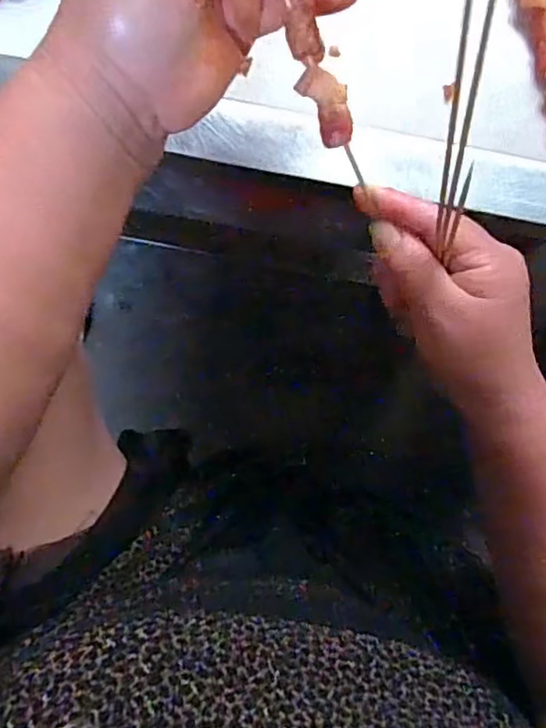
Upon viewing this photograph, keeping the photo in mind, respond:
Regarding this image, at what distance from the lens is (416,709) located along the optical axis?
10.37 inches

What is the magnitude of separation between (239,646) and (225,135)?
0.259 metres

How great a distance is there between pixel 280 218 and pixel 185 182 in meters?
0.123

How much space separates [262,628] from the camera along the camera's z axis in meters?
0.280

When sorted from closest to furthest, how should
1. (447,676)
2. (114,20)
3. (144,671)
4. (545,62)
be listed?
(114,20)
(144,671)
(447,676)
(545,62)

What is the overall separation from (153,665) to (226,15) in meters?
0.268

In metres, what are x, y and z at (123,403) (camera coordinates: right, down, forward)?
(-0.204, 0.052, 0.878)

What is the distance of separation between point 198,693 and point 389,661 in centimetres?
8.8

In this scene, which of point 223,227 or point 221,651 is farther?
point 223,227

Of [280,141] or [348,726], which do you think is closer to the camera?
[348,726]

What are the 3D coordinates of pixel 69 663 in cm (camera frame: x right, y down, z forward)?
(-7.7, 11.3, 25.0)

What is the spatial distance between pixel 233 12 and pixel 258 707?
11.19 inches

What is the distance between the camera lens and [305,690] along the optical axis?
25.8 centimetres

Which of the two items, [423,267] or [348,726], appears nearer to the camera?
[348,726]

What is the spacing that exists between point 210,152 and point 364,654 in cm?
26.7

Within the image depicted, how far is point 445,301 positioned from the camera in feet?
0.981

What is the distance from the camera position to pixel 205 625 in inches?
10.69

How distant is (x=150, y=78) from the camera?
234mm

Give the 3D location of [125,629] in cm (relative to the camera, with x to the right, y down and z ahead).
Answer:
(-5.9, 10.7, 26.5)

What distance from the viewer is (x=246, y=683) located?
0.254m

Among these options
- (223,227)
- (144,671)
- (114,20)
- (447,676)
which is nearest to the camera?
(114,20)

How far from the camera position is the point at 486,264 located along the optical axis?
0.292 meters

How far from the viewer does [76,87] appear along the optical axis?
226 millimetres
